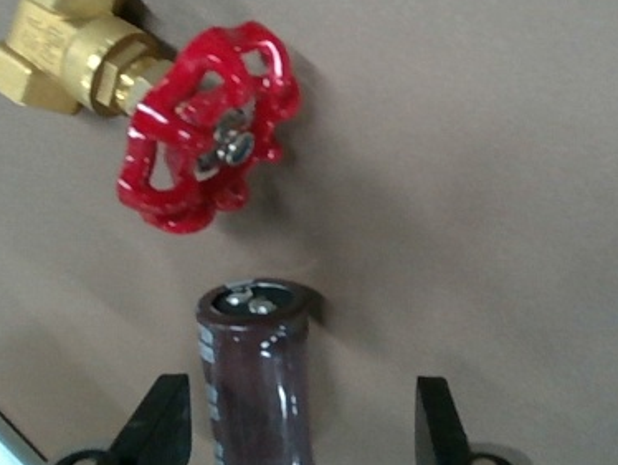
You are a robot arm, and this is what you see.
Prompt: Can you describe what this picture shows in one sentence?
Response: A brass valve with a red handwheel and a dark brown cylindrical capacitor lie on a plain beige surface, with two black gripper fingers at the bottom edge.

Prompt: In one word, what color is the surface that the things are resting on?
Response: Beige

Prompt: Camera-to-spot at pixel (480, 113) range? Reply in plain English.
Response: About 15.9 cm from the camera.

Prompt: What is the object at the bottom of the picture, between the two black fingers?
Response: It is a dark brown cylindrical capacitor.

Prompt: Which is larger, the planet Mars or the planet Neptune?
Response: Neptune is larger than Mars.

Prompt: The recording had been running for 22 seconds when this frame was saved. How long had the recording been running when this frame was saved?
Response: 22 seconds

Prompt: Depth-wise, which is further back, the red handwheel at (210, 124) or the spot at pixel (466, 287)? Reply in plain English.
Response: The spot at pixel (466, 287), by depth.

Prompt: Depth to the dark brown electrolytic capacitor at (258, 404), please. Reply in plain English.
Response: Looks like 16.8 cm.

